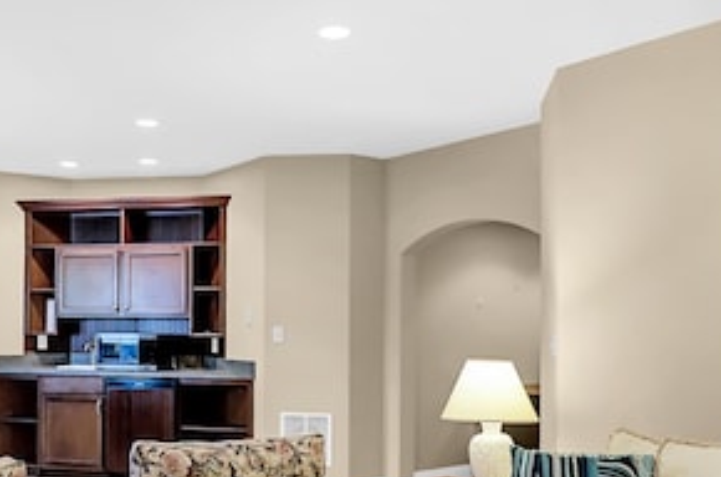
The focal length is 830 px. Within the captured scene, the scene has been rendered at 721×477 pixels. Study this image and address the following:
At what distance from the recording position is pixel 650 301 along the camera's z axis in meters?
3.77

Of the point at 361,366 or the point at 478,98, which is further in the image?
the point at 361,366

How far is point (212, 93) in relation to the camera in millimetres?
4629

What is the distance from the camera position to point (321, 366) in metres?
6.25

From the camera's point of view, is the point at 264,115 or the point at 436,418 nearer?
the point at 264,115

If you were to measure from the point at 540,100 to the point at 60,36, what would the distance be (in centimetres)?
262

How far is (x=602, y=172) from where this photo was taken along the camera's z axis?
402 centimetres

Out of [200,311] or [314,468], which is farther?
[200,311]

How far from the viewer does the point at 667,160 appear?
3.76 m

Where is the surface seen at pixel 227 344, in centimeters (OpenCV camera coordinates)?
(-112, 89, 684)

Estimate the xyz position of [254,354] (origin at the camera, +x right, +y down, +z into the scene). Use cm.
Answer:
(-85, 93, 654)

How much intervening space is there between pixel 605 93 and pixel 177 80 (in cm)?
214

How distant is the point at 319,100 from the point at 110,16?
1581mm

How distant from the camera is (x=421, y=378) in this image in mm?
6619

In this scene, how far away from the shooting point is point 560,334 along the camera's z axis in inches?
164

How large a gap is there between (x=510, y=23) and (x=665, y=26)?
66 cm

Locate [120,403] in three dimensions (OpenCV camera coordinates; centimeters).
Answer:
(-197, 136, 659)

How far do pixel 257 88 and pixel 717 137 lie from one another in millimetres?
2280

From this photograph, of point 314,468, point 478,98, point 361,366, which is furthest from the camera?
point 361,366

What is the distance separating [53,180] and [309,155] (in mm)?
2536

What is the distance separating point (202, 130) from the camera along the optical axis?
5.57 meters

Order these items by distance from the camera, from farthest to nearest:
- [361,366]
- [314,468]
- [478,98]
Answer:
[361,366]
[478,98]
[314,468]

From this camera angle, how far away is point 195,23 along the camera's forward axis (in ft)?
11.6
